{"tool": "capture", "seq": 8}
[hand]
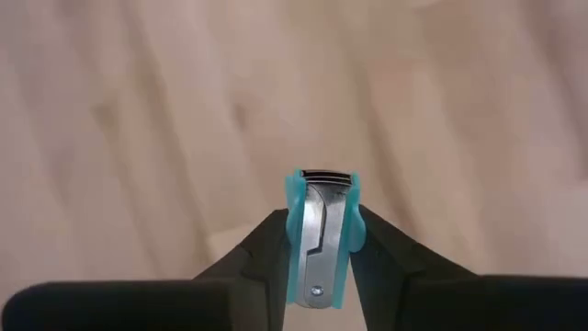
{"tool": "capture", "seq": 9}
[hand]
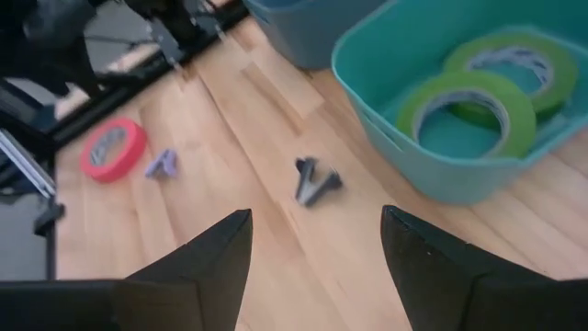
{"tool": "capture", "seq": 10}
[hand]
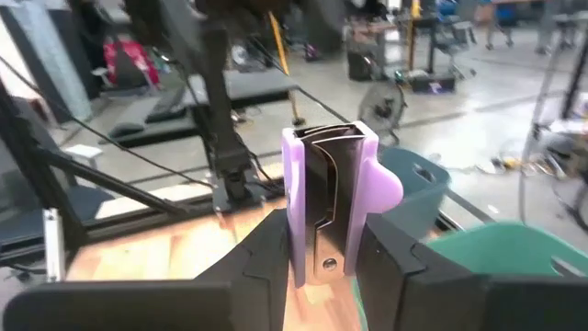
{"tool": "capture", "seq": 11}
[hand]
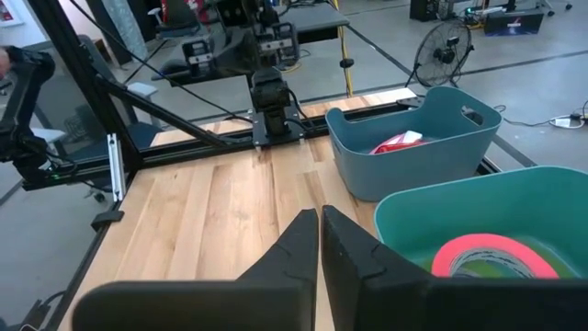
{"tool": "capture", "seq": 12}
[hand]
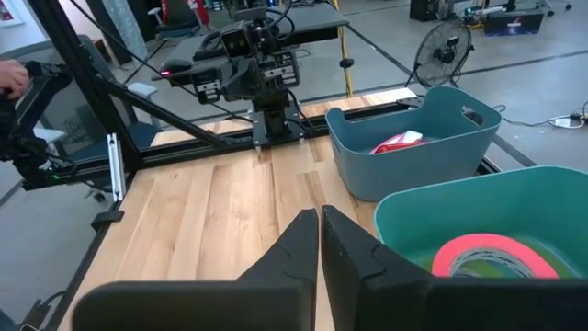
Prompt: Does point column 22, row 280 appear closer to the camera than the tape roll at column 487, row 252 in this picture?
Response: No.

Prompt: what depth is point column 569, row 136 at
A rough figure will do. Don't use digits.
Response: One thousand nine hundred twenty-five millimetres.

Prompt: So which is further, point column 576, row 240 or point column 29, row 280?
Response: Point column 29, row 280.

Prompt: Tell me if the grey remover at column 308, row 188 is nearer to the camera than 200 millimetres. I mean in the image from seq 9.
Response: No.

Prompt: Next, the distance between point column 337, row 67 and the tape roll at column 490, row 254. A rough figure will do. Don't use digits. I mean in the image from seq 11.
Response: Three thousand four hundred seventy-one millimetres.

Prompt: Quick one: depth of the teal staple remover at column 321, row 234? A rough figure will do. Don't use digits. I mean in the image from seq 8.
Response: Ninety-eight millimetres.

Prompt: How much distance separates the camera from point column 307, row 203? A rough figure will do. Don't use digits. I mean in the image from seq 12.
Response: Five hundred fifty-six millimetres.

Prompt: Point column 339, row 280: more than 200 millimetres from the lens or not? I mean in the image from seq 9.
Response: Yes.

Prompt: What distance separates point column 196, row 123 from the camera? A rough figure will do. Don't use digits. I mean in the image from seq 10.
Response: One thousand one hundred thirty-six millimetres.

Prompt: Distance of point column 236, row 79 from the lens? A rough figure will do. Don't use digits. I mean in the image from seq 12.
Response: Four hundred forty-three millimetres.

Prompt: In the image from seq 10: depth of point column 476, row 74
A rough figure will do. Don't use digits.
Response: Four thousand seven hundred twenty millimetres.

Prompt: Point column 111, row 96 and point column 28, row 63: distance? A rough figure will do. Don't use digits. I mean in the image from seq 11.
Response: Three hundred two millimetres.

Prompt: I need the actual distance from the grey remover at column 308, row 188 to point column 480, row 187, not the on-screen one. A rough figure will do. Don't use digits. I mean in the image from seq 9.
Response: One hundred sixty-nine millimetres.

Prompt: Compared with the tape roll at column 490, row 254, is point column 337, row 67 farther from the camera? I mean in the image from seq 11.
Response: Yes.

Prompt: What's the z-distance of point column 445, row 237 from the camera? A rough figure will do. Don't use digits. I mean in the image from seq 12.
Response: Four hundred twenty-seven millimetres.

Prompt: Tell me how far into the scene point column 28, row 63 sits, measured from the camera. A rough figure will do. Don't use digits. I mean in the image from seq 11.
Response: Seven hundred thirty-two millimetres.

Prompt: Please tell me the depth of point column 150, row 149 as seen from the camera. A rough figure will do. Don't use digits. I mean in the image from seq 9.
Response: Four hundred ninety-eight millimetres.

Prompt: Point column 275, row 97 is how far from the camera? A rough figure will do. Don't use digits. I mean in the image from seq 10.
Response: One thousand one hundred eighty-nine millimetres.

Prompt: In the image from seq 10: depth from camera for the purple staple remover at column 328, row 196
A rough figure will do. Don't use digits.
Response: Eighty-three millimetres.

